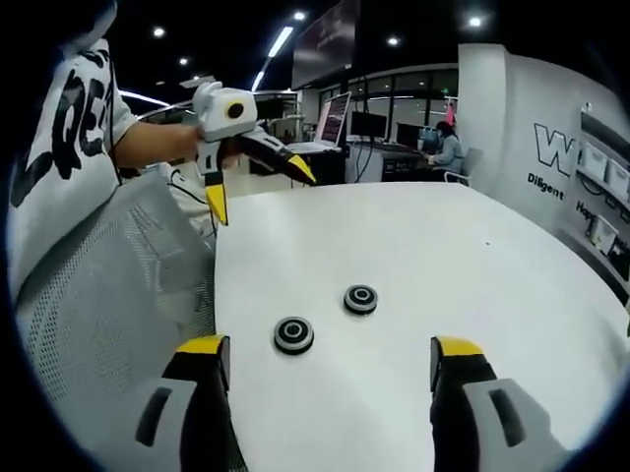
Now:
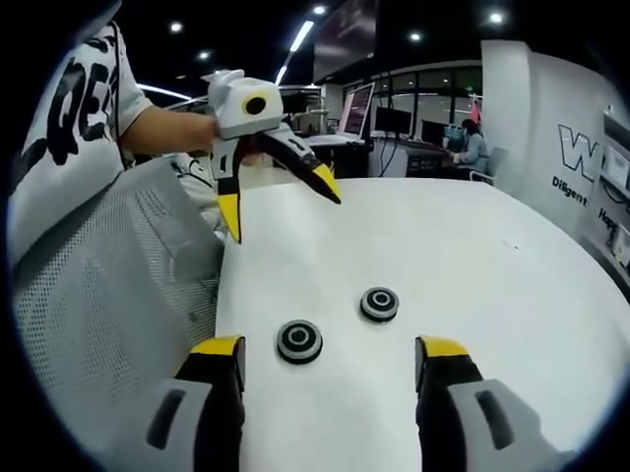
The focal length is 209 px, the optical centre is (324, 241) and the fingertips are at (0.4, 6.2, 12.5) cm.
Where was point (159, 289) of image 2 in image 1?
[155, 297]
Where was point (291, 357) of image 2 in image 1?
[287, 348]
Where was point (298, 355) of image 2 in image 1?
[293, 346]
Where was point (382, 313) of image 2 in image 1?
[363, 306]
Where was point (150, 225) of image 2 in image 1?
[144, 237]
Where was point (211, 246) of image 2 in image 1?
[201, 253]
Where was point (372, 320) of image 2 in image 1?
[355, 313]
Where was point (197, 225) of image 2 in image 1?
[187, 233]
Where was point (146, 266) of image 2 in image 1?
[142, 276]
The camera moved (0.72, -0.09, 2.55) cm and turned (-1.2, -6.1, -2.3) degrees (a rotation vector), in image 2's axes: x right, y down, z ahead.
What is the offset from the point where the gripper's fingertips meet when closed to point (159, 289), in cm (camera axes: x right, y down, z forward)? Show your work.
In image 1: (155, 297)
Lens distortion: noticeable, but triangulation still works here
With the camera's turn undone = (155, 297) rotated by (1.2, 6.1, 2.3) degrees = (188, 283)
Disparity in x = 188 - 159 = 29 px
Pixels from centre = 188 - 324 = -136 px
Depth = (focal length * move right - pixels from centre * move ahead) / disparity = (209 * 0.72 - (-136) * 2.55) / 29 = (150.48 - (-346.8)) / 29 = 497.28 / 29 = 17.1 cm
Right of the camera ≈ -18.0 cm
Down from the camera ≈ 5.3 cm
Offset = (right, down, depth) - fingertips = (-18.0, 5.3, 17.1) - (0.4, 6.2, 12.5) = (-18.4, -0.9, 4.6) cm
If I closed now, would that point be between the fingertips? no
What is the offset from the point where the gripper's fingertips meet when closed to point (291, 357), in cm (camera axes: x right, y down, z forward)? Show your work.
In image 1: (287, 348)
Lens distortion: noticeable, but triangulation still works here
With the camera's turn undone = (287, 348) rotated by (1.2, 6.1, 2.3) degrees = (306, 340)
Disparity in y = 340 - 357 = -17 px
Pixels from centre = 340 - 241 = 99 px
Depth = (focal length * move down - pixels from centre * move ahead) / disparity = (209 * (-0.09) - 99 * 2.55) / (-17) = (-18.81 - 252.45) / (-17) = -271.26 / (-17) = 16.0 cm
Right of the camera ≈ -2.8 cm
Down from the camera ≈ 10.2 cm
Offset = (right, down, depth) - fingertips = (-2.8, 10.2, 16.0) - (0.4, 6.2, 12.5) = (-3.2, 4.0, 3.5) cm
If I closed now, would that point be between the fingertips? no
